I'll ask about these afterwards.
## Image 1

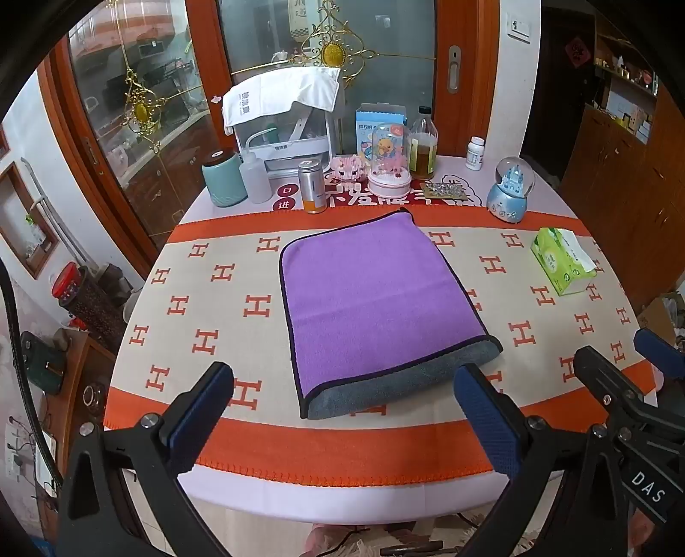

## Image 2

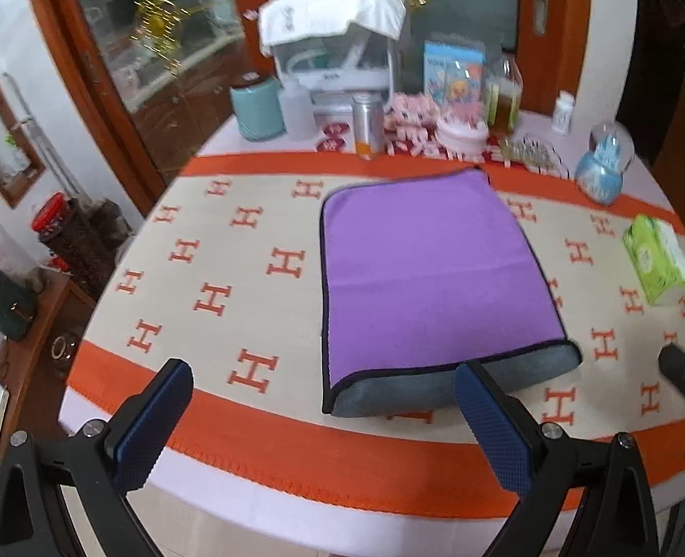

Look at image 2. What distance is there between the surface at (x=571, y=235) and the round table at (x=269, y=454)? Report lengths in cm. Around 50.7 centimetres.
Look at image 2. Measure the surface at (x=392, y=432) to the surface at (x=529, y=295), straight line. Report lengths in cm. Around 23.2 centimetres.
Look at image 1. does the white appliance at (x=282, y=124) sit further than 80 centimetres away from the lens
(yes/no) No.
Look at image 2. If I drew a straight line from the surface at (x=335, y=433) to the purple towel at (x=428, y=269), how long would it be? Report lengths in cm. Around 21.8 centimetres.
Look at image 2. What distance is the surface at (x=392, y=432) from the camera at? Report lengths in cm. Around 27.4 centimetres.
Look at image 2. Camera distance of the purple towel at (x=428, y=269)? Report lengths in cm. Around 37.3 centimetres.
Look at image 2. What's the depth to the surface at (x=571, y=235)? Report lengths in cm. Around 39.0 centimetres.
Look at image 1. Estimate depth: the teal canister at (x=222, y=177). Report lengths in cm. Around 54.9 centimetres.
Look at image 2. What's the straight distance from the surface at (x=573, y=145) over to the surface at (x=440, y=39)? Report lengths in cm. Around 39.3 centimetres.
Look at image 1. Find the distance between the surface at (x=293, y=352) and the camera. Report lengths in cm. Around 36.6 centimetres.
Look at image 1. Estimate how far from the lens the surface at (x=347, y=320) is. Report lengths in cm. Around 39.1 centimetres.
